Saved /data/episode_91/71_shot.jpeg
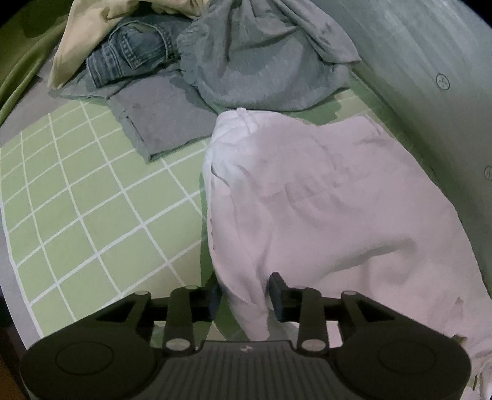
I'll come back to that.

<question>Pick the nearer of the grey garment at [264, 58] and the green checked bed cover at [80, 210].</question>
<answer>the green checked bed cover</answer>
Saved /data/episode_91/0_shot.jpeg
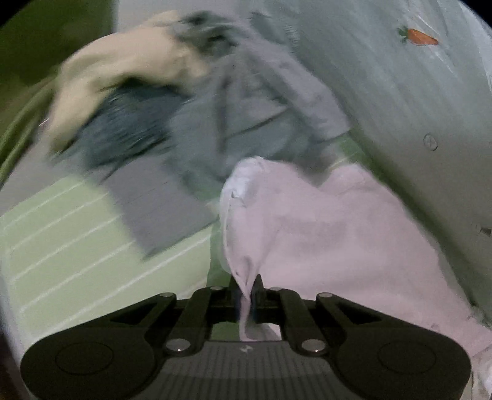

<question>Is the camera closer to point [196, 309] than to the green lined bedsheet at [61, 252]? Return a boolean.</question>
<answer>true</answer>
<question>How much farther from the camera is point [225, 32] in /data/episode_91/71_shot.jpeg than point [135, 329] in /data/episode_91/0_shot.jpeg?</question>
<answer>12.1 cm</answer>
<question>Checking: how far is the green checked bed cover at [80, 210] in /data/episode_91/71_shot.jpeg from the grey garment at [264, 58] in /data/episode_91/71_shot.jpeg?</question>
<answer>24.8 cm</answer>
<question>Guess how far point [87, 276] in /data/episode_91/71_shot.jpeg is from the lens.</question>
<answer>14.4 cm</answer>
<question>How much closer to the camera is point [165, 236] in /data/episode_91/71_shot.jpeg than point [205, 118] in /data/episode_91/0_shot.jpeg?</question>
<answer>4.8 cm</answer>
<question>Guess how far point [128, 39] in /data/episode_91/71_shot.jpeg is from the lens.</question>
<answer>18.8 cm</answer>
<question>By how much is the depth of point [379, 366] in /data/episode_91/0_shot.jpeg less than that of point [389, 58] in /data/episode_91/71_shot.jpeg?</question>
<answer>22.0 cm</answer>
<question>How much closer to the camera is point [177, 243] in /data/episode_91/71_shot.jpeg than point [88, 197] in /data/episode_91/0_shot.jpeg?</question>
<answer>5.5 cm</answer>
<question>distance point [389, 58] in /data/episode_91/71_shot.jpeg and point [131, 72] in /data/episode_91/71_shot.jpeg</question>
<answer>41.7 cm</answer>
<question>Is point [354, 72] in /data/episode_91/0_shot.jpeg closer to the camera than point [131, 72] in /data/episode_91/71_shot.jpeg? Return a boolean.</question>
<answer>false</answer>
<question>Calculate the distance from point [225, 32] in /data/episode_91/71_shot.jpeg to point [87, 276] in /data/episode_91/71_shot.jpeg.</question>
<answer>26.8 cm</answer>
